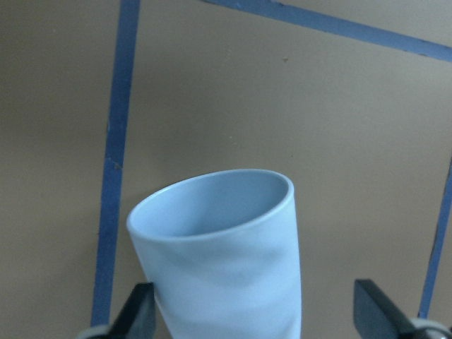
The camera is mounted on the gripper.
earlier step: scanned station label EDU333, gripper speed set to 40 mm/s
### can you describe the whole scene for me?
a plain pale blue cup is on a grey-brown surface marked with strips of darker blue tape. dark gripper fingertips show at the bottom corners, on either side of the cup.

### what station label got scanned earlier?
the station label scanned was EDU333.

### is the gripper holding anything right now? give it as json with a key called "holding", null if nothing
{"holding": null}

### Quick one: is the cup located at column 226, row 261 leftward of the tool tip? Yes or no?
Yes.

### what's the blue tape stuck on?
the grey-brown surface

